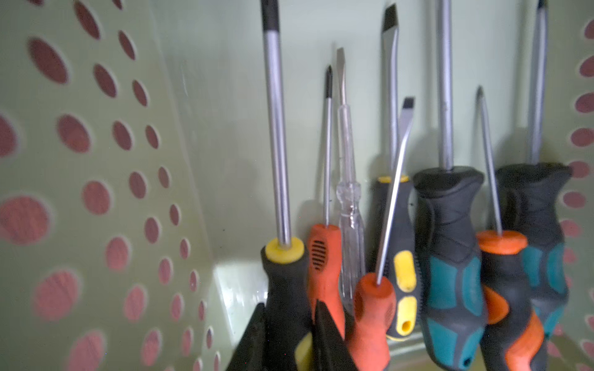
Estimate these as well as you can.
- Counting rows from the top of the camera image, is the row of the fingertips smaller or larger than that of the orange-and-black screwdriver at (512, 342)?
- smaller
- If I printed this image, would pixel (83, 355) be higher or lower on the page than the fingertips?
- lower
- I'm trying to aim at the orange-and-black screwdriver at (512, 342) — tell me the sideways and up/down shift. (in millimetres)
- 113 mm right / 26 mm down
